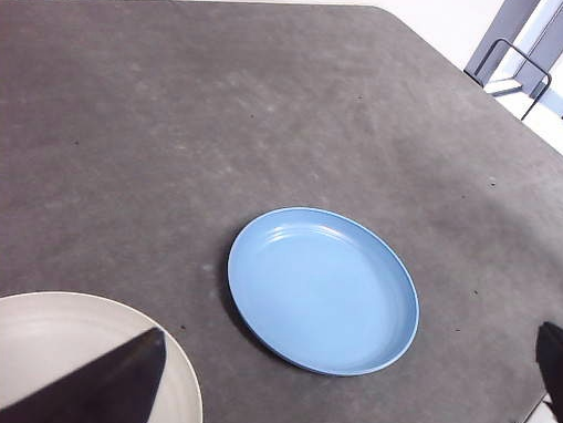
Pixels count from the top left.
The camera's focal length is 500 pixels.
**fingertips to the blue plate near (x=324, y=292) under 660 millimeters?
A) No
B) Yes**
B

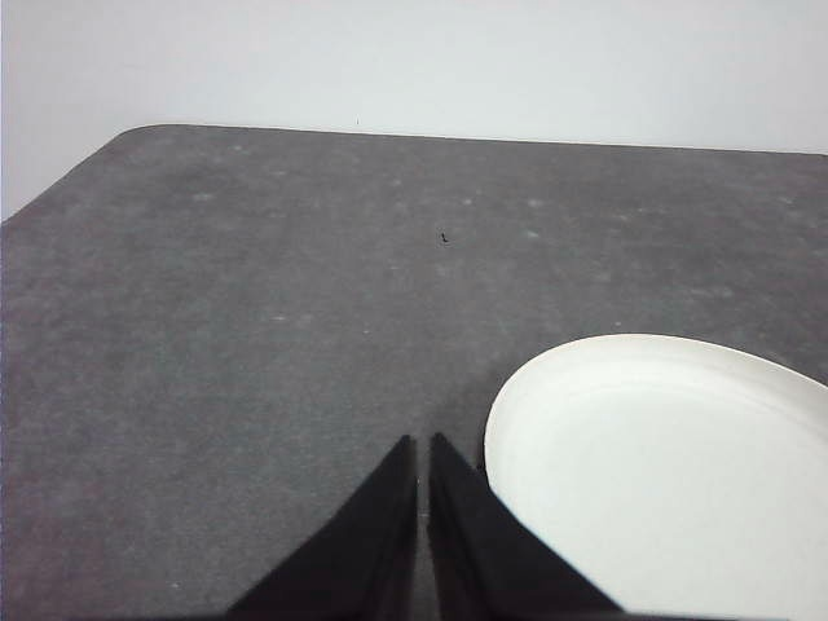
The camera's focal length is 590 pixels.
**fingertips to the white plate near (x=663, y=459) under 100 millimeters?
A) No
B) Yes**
A

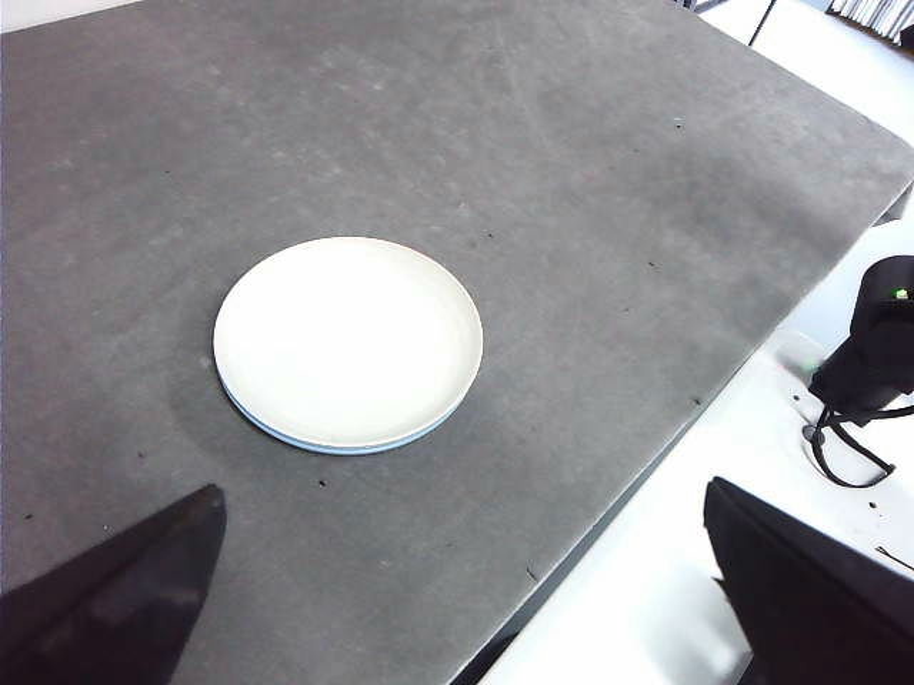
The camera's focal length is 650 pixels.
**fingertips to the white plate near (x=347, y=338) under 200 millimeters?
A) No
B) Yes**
A

